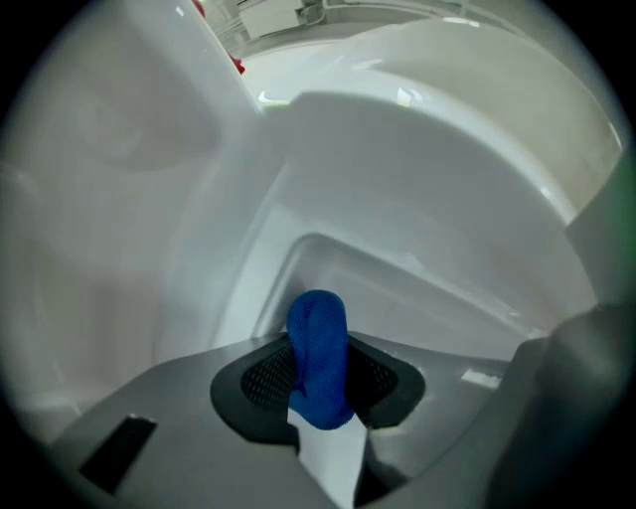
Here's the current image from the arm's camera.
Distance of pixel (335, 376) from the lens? ~74 mm
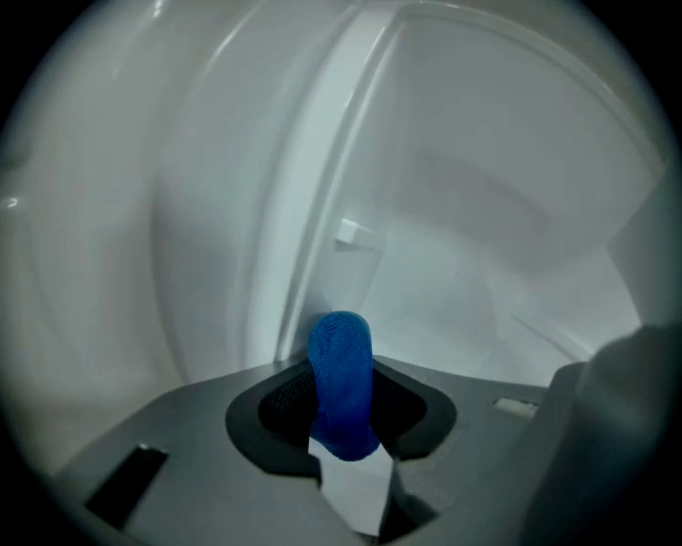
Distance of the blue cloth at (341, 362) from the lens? ~84 mm
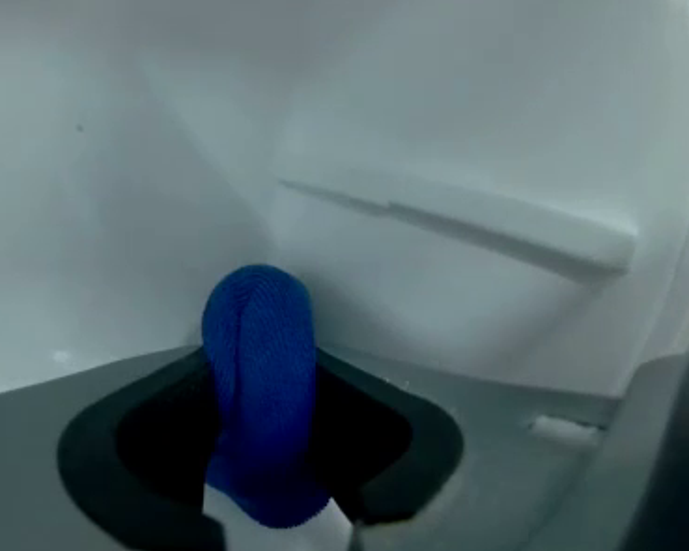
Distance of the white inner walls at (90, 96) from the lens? ~61 mm
